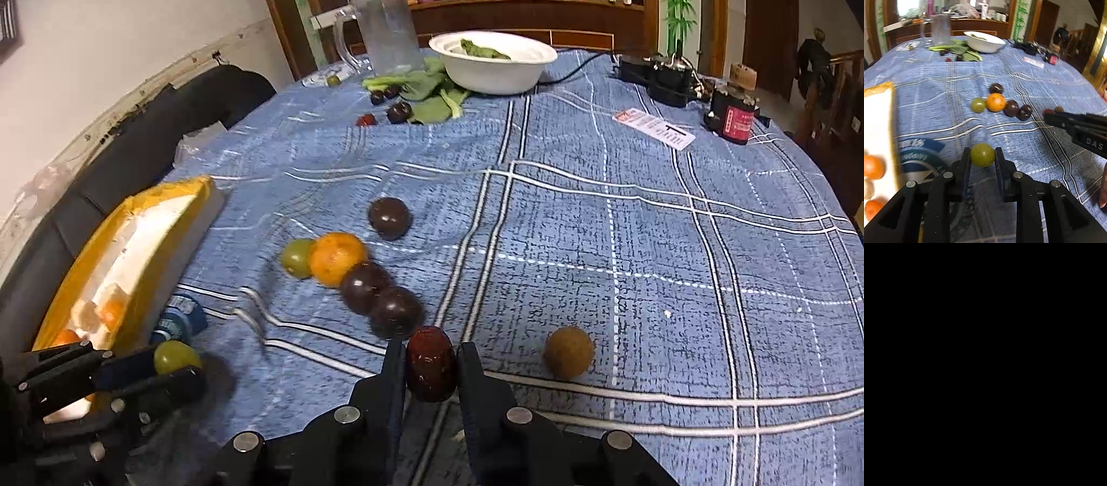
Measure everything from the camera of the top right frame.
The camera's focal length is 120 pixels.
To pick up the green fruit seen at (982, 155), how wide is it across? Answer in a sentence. In reality, the green fruit seen at (982, 155) is 0.9in wide.
